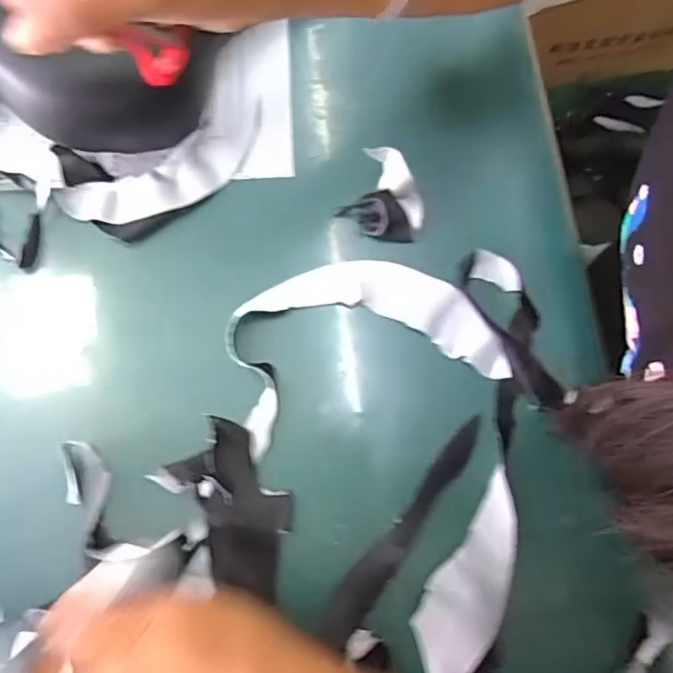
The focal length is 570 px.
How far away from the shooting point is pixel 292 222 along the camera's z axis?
0.394 m

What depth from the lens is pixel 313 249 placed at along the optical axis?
39.1 cm

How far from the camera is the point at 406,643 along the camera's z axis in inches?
12.32

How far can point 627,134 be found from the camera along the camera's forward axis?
1117 millimetres

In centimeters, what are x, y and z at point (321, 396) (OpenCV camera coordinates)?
(-0.9, 3.8, 35.5)

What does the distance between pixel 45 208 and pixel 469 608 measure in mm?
368

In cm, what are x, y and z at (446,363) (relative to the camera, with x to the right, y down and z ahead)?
(7.0, 1.7, 36.0)

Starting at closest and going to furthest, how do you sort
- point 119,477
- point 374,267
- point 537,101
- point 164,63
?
point 164,63
point 119,477
point 374,267
point 537,101

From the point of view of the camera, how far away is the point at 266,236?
0.390 m

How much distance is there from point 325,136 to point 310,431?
0.691 feet

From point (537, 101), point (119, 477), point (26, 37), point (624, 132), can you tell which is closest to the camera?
point (26, 37)

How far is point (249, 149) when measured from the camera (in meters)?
0.404

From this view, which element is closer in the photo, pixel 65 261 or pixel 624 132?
pixel 65 261

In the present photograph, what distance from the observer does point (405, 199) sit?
1.254 feet

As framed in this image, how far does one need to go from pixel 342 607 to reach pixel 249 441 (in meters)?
0.109

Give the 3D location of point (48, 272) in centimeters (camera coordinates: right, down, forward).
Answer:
(-19.2, -4.2, 37.8)

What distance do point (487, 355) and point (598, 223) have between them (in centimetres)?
86.5

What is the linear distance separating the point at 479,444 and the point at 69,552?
24.9 cm

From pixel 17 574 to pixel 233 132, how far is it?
12.38 inches

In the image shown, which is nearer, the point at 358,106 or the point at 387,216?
the point at 387,216

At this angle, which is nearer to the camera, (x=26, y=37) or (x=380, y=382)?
(x=26, y=37)

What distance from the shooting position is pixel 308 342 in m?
0.363

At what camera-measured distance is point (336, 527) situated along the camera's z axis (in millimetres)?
336
